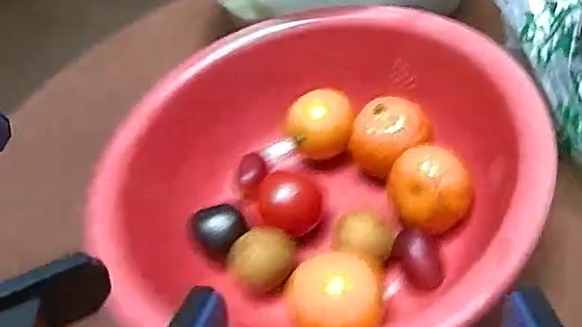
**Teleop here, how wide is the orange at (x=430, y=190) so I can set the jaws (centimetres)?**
It's about 3.5 centimetres across.

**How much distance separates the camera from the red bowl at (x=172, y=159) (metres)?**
Estimated at 0.244 metres.

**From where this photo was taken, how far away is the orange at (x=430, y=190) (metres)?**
It's roughly 0.215 metres from the lens.

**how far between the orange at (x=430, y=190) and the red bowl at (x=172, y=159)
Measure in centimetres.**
It comes to 12.4 centimetres.

